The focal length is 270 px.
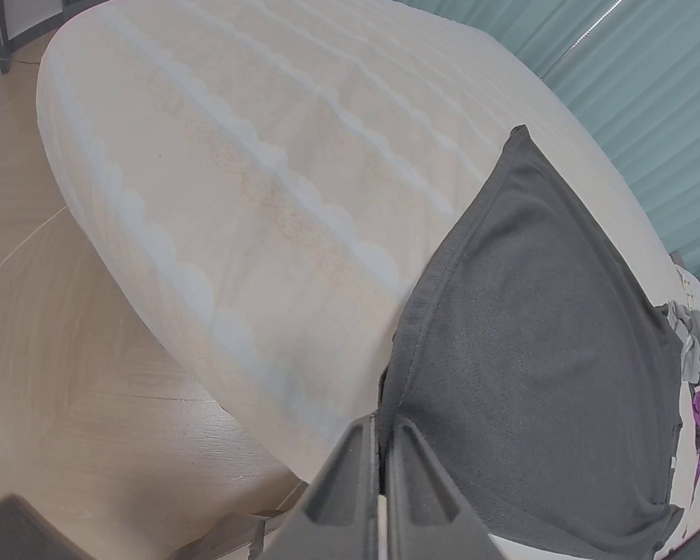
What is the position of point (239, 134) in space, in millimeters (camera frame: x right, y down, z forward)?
(-67, -86, 144)

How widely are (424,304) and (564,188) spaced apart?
28.9 centimetres

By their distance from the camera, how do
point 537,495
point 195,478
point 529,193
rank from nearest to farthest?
1. point 537,495
2. point 529,193
3. point 195,478

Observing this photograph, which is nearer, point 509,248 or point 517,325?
point 517,325

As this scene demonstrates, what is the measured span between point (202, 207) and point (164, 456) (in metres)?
0.520

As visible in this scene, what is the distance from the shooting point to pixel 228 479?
407mm

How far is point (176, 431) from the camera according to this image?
1.344 ft

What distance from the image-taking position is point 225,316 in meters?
0.112

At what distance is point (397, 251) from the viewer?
149 millimetres

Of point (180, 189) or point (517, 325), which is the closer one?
point (180, 189)

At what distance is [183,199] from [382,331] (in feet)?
0.394

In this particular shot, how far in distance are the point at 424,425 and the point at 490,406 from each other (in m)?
0.045

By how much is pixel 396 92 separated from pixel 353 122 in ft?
0.290

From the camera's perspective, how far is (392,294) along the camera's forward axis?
13.8 cm

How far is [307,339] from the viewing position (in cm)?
11.7

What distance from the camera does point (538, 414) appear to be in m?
0.135

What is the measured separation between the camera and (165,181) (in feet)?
0.396

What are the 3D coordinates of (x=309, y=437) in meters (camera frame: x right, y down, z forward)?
(-0.019, 0.070, 0.108)

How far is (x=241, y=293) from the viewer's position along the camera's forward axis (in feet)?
0.380

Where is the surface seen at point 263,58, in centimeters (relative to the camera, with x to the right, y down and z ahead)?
(-7.6, -18.1, 17.9)

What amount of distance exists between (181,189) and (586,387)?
0.313 m

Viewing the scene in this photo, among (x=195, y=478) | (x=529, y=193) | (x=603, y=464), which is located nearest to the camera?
(x=603, y=464)
